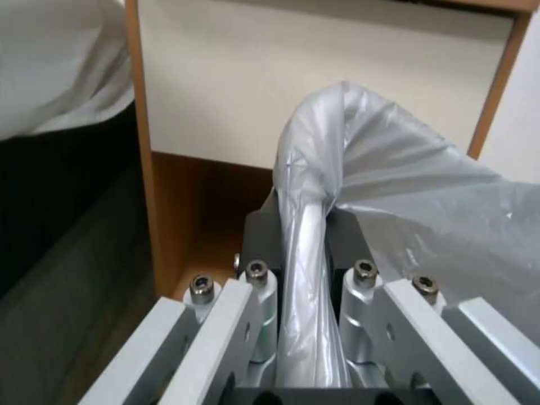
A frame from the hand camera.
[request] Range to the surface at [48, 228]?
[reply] roughly 32.1 centimetres
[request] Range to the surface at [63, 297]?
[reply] roughly 39.0 centimetres
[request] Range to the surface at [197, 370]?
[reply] roughly 6.3 centimetres
